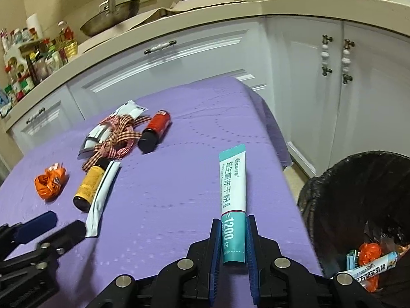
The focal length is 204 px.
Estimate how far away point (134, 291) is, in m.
0.061
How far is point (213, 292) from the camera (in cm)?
6.7
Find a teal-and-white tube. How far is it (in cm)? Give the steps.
Location: (231, 189)
Edge pixels: (221, 204), (246, 204)
Apparent size = 246 - 221 = 25 px
Real size ≈ 1.6 cm
Distance = focal length * real size / apparent size = 204 * 1.6 / 25 = 13.1 cm
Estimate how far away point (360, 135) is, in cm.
45.6
